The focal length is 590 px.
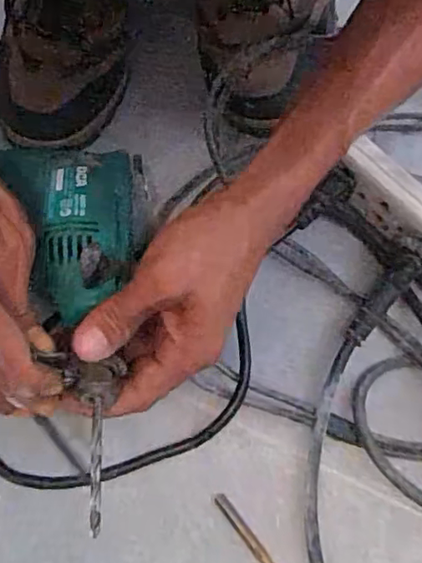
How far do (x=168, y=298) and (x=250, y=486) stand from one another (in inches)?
5.35

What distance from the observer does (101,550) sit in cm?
33.4

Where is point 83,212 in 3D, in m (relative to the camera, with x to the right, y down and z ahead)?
(-0.074, -0.040, 0.335)

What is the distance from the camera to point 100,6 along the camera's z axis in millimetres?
393

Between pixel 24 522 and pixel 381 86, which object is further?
pixel 24 522

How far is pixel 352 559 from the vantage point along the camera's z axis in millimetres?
339

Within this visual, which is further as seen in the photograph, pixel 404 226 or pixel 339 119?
pixel 404 226

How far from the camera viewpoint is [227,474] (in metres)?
0.352

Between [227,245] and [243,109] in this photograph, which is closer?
[227,245]

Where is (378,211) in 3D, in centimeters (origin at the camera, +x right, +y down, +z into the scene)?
(10.7, -4.6, 38.7)

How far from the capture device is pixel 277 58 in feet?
1.329

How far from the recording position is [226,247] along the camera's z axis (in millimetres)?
283

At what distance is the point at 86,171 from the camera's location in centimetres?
36.0

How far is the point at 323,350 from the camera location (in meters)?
0.379

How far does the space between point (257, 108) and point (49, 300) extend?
0.205 metres

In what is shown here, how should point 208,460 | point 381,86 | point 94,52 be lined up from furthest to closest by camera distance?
point 94,52, point 208,460, point 381,86

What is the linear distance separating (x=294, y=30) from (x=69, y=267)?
9.12 inches

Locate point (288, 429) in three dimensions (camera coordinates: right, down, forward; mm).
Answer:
(45, 86, 357)

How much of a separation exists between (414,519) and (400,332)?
105 mm

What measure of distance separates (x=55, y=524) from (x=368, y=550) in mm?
174

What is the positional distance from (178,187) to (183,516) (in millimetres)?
222

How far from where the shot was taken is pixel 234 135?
0.417m

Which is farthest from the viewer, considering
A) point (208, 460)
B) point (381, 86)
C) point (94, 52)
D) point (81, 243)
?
point (94, 52)
